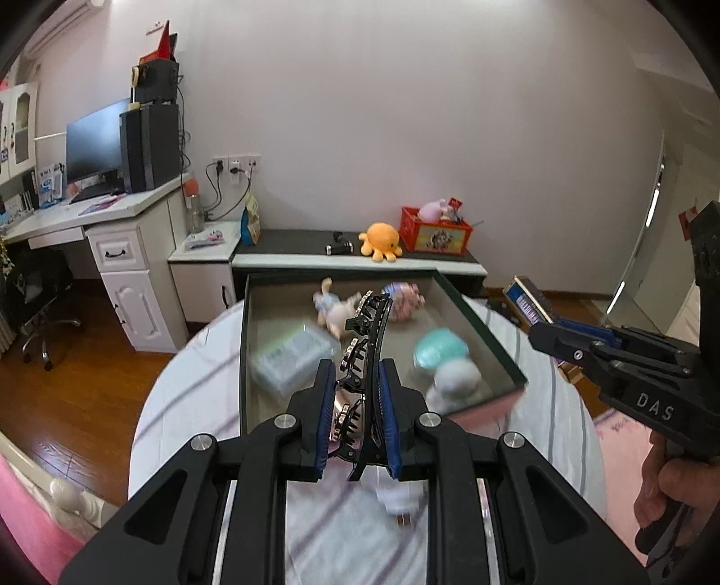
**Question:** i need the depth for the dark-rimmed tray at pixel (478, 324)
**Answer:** 32.6cm

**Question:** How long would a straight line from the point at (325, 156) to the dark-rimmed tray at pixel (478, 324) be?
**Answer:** 116.9cm

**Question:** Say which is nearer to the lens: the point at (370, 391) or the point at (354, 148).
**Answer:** the point at (370, 391)

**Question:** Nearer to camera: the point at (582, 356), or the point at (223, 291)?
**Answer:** the point at (582, 356)

